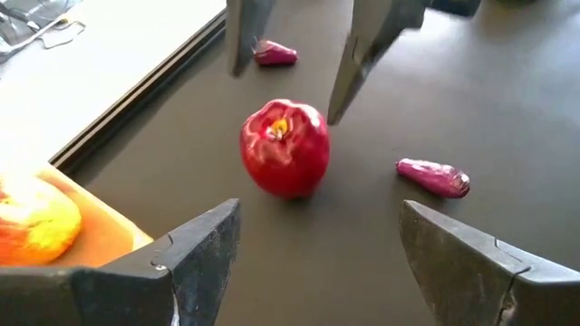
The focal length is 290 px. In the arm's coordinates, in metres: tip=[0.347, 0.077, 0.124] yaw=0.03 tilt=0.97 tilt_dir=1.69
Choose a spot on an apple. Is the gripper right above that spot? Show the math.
Apple: pixel (285, 149)
Where the gripper would land: (331, 295)
Error right in the image ~ -0.023 m
Error up in the image ~ 0.079 m
Image right, in the arm's axes = (cos(yaw), sin(yaw)) = (cos(0.03), sin(0.03)) = (1.000, 0.030)
Image up, in the arm's axes = (-sin(yaw), cos(yaw)) = (-0.030, 1.000)
Move = error right * image right + error up * image up = -0.023 * (1.000, 0.030) + 0.079 * (-0.030, 1.000) = (-0.025, 0.078) m
Goal = tip + move = (0.347, 0.077) + (-0.025, 0.078) = (0.322, 0.155) m
Distance to move = sqrt((-0.025)**2 + 0.078**2) = 0.082 m
Lined up (within 0.02 m)? 0.082 >= 0.02, so no
